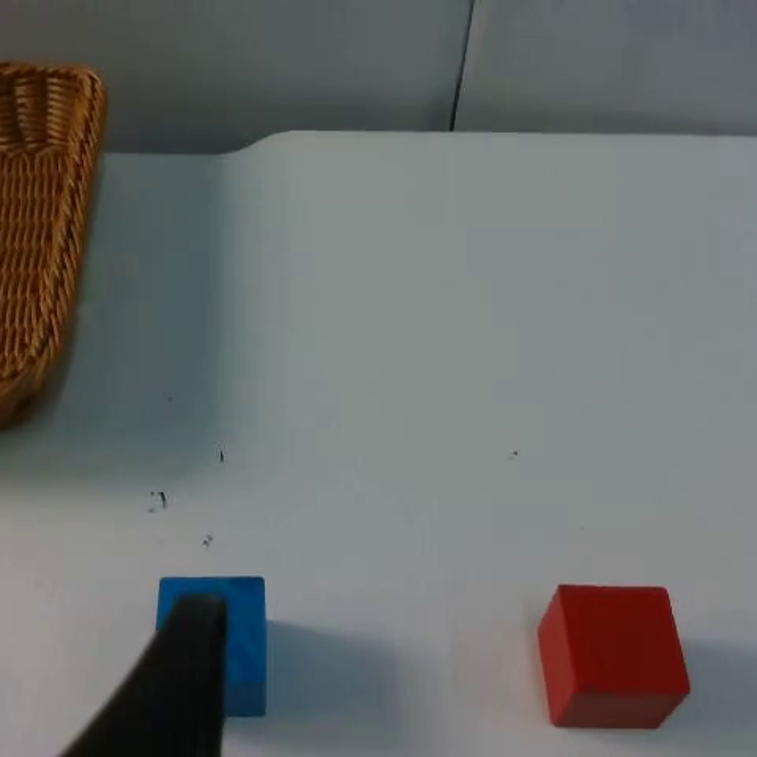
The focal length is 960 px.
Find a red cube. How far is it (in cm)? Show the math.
Pixel: (614, 655)
Edge pixels: (540, 656), (683, 656)
Size in pixels = 683 - 540 = 143 px
Real size ~ 6.4 cm
Distance from the camera = focal length * real size / size in pixels = 960 * 6.4 / 143 = 43.0 cm
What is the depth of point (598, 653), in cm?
41.7
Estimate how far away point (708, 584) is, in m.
0.491
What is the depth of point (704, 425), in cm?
55.2
